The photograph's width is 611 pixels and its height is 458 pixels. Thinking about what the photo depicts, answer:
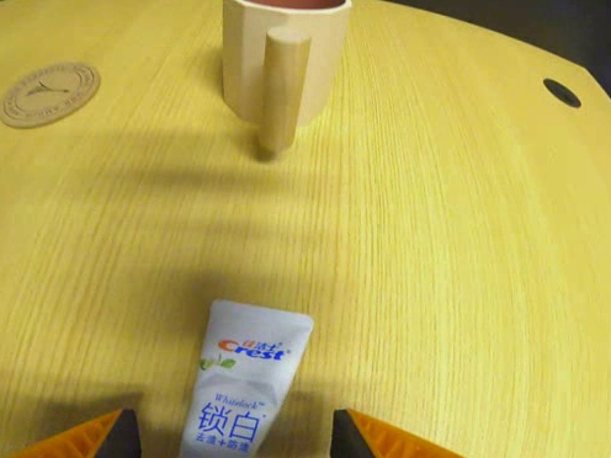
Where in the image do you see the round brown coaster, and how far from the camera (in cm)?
(48,94), 26.0 cm

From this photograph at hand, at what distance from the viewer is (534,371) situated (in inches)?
7.76

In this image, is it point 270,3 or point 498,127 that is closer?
point 270,3

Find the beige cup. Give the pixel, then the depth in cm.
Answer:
(285,54), 17.3 cm

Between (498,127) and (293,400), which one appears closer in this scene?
(293,400)

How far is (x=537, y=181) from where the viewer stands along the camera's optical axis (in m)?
0.288

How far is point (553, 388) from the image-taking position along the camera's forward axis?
193mm

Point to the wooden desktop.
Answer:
(490, 282)

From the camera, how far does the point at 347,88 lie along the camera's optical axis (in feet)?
1.011

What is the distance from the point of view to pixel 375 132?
0.921 feet

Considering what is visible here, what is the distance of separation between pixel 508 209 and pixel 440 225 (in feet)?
0.220

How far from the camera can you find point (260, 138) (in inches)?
9.03

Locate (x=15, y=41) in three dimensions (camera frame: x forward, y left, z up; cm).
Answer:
(31.0, 30.9, 25.0)

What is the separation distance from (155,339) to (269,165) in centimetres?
13.7

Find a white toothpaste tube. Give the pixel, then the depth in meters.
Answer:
(223, 443), 0.137 meters

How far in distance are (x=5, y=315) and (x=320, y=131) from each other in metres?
0.240

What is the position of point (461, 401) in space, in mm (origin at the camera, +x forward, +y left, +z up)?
(182, -87, -101)

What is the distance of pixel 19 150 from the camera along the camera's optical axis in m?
0.225

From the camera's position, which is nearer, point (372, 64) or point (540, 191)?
point (540, 191)

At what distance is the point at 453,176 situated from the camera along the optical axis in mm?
269

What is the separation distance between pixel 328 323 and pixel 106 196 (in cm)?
15.2
